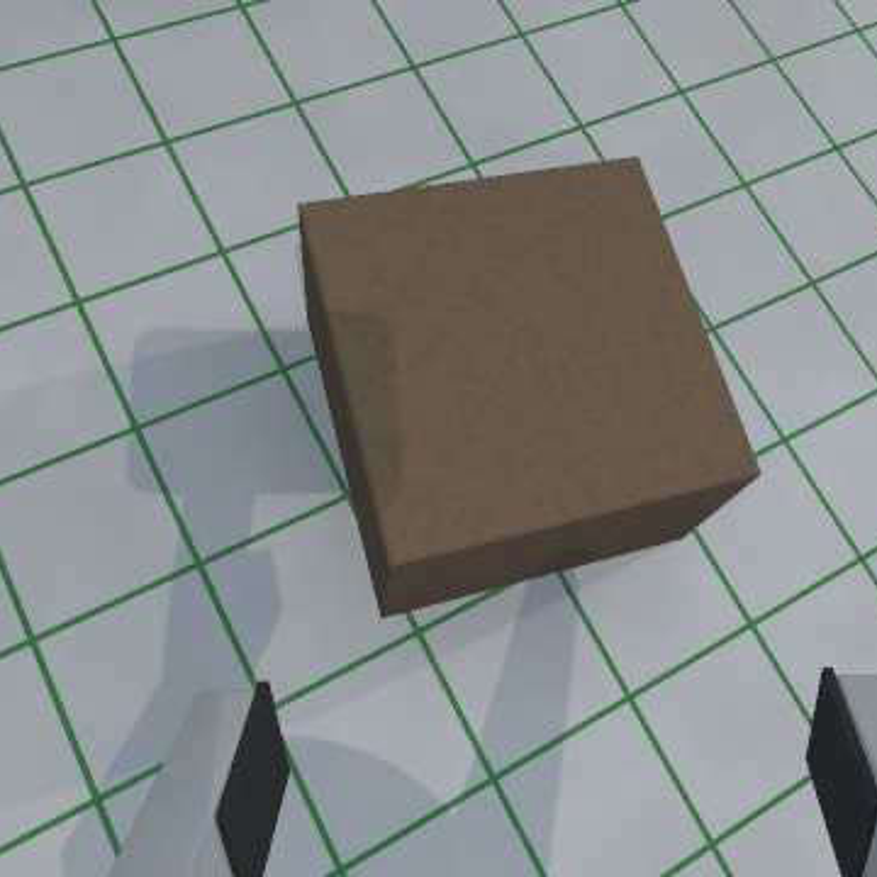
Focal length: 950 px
(1) Check whether the point at (69, 873) lies right of the TCP. True or false?
Solution: False.
(2) What's the distance from my viewpoint to the box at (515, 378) (inches)? Tell me briefly.
Solution: The box sits 7.9 inches from the camera.
(3) Ignoring left-right and up-down, how far ahead of the fingers along the gripper's pointing direction is the point at (69, 873) (inches)? Answer in a sentence.
Solution: Measured along the approach axis, the fingertips are short of the point at (69, 873) by 1.8 inches.
(4) In which direction and by how much should the end effector translate sideways to align with the box (inches)? Answer in a sentence.
Solution: Relative to the jaws, the side-to-side position of the box is 0.2 inches left.
